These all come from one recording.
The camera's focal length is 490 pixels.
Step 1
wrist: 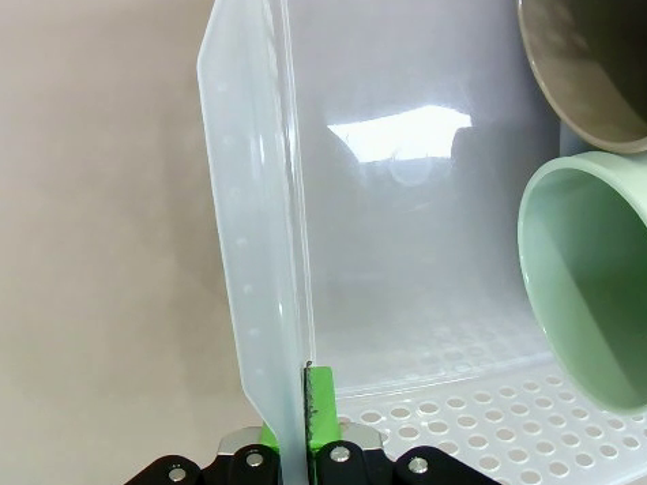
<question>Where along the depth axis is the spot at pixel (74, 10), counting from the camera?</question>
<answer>14.6 centimeters.</answer>
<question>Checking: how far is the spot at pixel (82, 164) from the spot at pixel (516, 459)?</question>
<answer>20.3 centimeters.</answer>
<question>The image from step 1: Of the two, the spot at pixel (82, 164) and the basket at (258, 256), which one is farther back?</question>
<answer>The spot at pixel (82, 164).</answer>
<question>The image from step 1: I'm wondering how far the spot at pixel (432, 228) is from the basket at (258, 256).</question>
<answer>12.1 centimeters.</answer>
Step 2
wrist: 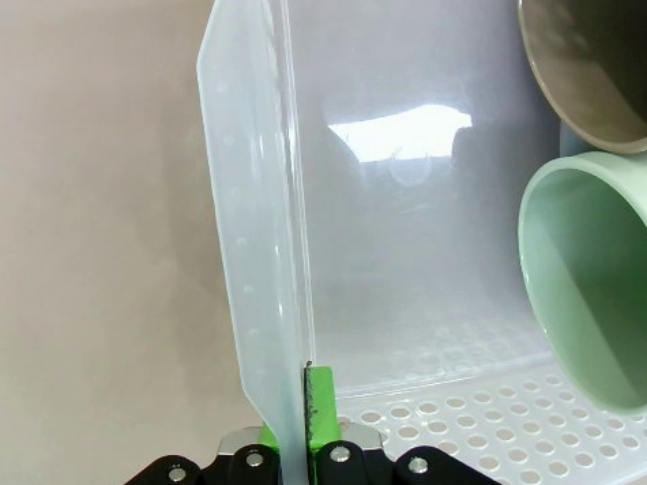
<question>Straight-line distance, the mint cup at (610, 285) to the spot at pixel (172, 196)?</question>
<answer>17.1 centimeters.</answer>
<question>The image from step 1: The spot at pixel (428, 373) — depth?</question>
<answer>22.4 centimeters.</answer>
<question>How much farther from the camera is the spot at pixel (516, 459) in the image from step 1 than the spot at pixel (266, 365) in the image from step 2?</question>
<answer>7.8 centimeters.</answer>
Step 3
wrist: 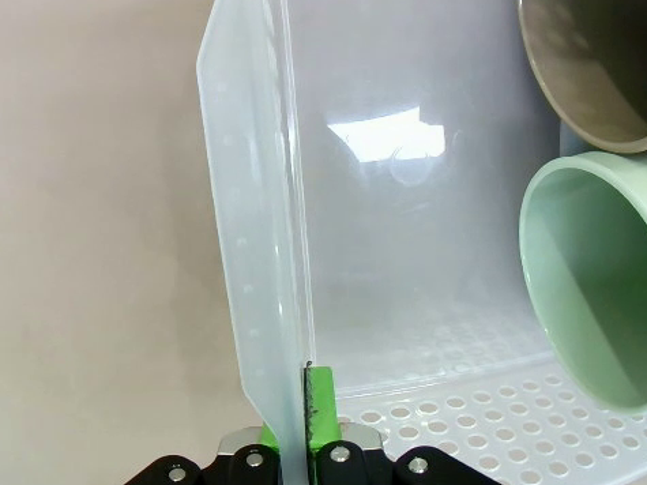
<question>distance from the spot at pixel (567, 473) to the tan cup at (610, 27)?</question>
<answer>17.6 centimeters.</answer>
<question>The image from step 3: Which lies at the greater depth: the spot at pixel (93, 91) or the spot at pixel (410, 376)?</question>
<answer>The spot at pixel (410, 376).</answer>
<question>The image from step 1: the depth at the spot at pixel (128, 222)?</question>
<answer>17.4 centimeters.</answer>
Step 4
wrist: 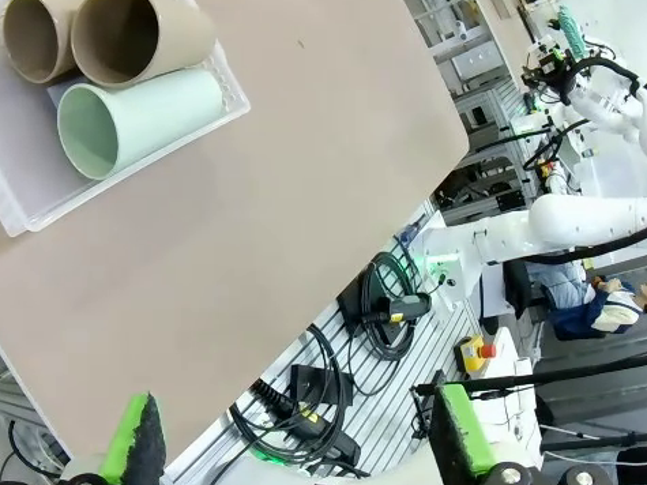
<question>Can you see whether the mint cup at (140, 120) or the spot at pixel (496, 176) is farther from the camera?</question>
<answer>The spot at pixel (496, 176).</answer>
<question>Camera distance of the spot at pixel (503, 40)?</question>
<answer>236.9 centimeters.</answer>
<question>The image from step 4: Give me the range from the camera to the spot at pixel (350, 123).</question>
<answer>102.2 centimeters.</answer>
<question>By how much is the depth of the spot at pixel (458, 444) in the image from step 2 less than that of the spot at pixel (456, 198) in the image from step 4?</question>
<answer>277.3 centimeters.</answer>
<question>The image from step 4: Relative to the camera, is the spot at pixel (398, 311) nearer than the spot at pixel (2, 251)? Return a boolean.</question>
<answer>False</answer>
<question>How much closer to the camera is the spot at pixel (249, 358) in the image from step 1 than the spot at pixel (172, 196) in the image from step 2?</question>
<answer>7.6 centimeters.</answer>
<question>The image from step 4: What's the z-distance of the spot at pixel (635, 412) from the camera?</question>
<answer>298.4 centimeters.</answer>
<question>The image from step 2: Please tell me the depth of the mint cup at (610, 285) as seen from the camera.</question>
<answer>17.1 centimeters.</answer>
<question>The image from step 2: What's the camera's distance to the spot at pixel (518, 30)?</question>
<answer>17.6 centimeters.</answer>
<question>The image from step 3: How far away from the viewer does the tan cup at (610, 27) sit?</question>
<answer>16.4 centimeters.</answer>
